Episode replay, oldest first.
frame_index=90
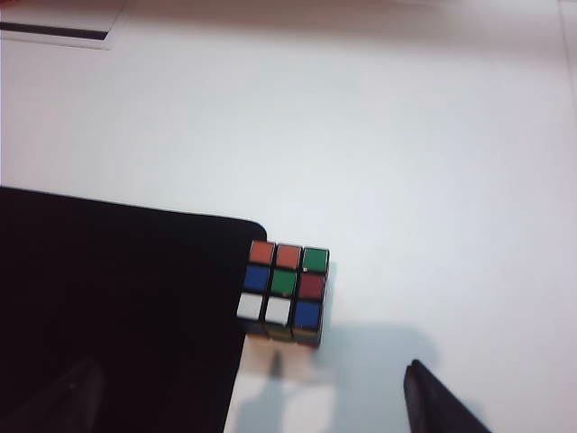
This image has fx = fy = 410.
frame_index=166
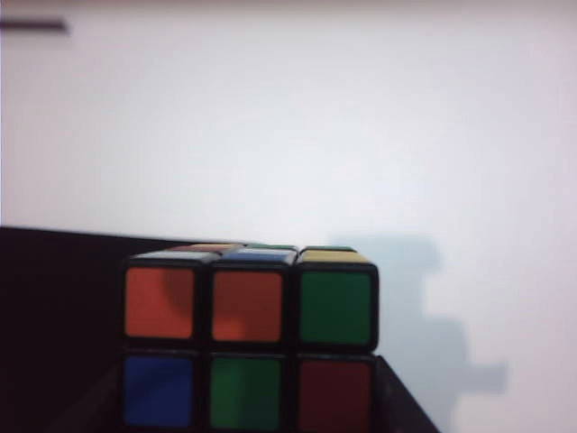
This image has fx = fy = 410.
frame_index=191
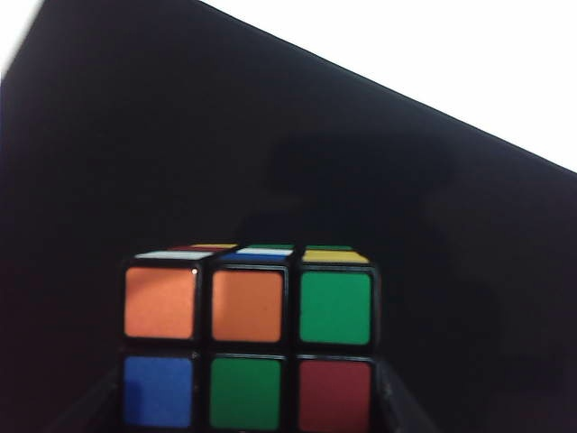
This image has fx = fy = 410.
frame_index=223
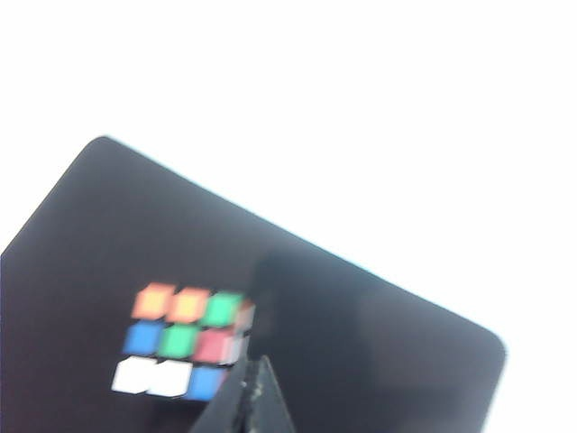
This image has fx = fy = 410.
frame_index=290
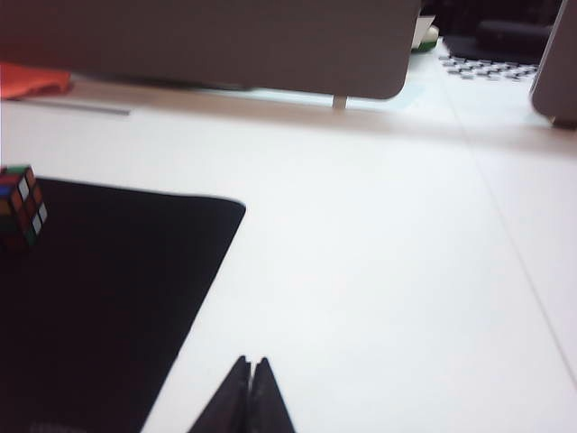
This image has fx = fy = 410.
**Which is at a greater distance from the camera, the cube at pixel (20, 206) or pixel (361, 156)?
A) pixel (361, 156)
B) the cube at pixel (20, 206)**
A) pixel (361, 156)

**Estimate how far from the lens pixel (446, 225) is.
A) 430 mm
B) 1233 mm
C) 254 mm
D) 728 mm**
A) 430 mm

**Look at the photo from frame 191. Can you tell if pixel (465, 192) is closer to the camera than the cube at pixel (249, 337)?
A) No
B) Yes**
A) No

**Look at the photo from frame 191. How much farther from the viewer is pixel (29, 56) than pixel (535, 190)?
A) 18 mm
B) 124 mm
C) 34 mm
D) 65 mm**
C) 34 mm

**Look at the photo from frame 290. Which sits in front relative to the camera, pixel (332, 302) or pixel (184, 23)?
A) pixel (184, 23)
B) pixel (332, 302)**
B) pixel (332, 302)

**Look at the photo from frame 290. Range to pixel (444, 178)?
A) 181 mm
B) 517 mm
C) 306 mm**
B) 517 mm

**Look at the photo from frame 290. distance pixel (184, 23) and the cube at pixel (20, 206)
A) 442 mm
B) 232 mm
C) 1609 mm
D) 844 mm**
A) 442 mm

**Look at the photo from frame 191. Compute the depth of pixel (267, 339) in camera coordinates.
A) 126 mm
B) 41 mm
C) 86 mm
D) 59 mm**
C) 86 mm

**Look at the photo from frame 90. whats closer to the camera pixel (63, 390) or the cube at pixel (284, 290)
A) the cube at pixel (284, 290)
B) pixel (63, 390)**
B) pixel (63, 390)

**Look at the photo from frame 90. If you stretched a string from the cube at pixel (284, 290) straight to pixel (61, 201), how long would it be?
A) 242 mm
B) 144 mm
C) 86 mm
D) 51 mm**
A) 242 mm

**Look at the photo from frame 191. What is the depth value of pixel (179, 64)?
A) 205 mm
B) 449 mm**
A) 205 mm

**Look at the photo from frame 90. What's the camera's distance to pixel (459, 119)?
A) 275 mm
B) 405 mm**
B) 405 mm

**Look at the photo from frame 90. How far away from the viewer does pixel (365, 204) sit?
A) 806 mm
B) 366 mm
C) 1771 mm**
B) 366 mm

